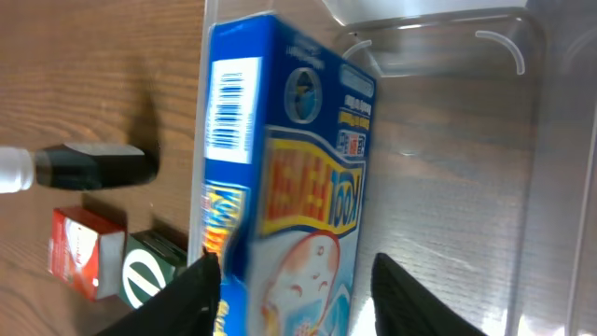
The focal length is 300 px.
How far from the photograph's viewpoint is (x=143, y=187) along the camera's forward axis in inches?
11.43

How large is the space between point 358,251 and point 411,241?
0.033 meters

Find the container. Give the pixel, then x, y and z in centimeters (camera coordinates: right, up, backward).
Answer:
(466, 140), at (9.1, 1.4, -16.1)

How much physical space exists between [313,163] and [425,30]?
0.107 meters

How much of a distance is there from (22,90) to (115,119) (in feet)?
0.699

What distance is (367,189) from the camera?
0.611 ft

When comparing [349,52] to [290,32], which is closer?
[290,32]

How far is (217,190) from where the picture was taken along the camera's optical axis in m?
0.108

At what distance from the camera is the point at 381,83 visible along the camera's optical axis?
18.1cm

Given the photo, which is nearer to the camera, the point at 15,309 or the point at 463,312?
the point at 463,312

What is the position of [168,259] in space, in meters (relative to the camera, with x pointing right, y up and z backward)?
(-0.104, -0.076, -0.245)

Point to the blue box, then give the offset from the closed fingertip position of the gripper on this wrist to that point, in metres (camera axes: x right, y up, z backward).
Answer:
(290, 168), offset (-0.002, 0.034, -0.021)

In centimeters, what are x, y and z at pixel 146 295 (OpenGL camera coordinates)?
(-12.6, -10.9, -25.3)

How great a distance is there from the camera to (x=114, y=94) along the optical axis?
0.307m

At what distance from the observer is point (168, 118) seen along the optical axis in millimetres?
270

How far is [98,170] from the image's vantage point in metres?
0.233

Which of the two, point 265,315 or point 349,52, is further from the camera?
point 349,52

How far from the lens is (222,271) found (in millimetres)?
106

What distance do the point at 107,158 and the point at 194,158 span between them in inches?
2.64
